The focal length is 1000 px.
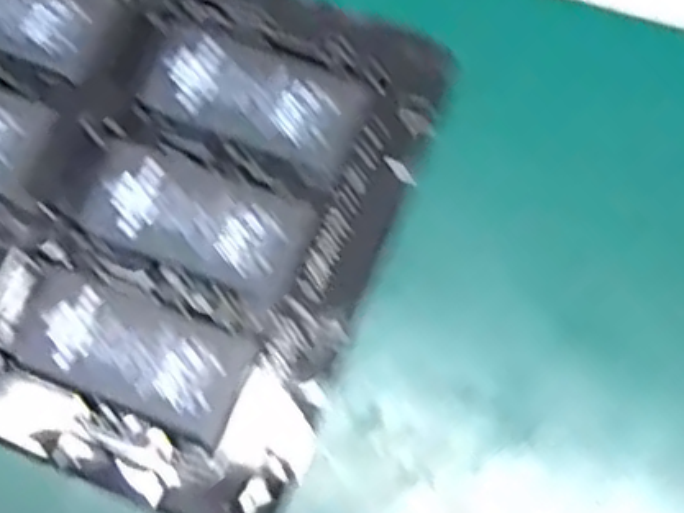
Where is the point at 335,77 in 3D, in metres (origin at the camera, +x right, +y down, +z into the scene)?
(-0.003, -0.075, 0.414)

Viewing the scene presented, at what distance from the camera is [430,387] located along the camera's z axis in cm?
39.4

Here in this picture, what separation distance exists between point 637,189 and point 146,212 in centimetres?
20.1

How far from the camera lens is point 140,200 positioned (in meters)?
0.402

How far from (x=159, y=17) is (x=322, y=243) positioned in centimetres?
12.3

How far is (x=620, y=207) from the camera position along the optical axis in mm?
414

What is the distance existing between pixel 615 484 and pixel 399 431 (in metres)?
0.086

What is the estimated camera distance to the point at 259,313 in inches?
15.28

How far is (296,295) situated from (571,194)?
12.2 centimetres

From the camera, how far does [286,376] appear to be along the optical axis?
380mm

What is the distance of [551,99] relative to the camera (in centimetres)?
41.4

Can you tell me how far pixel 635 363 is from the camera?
1.339 ft

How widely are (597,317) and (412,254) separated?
8.0 centimetres

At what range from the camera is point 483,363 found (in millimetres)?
402

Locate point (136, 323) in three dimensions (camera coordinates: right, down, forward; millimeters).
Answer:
(-81, 26, 389)

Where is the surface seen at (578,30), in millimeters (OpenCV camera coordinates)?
(99, -95, 421)

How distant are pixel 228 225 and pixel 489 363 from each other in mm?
118

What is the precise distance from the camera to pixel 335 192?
0.400 m
